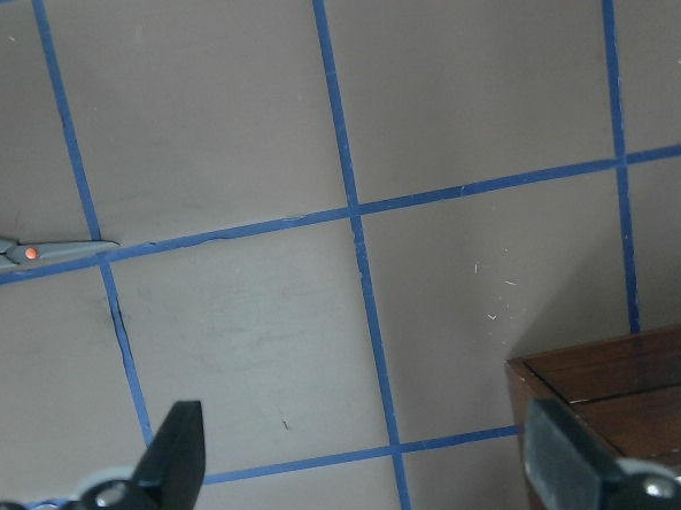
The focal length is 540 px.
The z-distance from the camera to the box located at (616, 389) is 39.6 cm.
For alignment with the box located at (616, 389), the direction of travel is right.
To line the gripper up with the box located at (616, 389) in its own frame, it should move 19.8 cm right and 9.5 cm down.
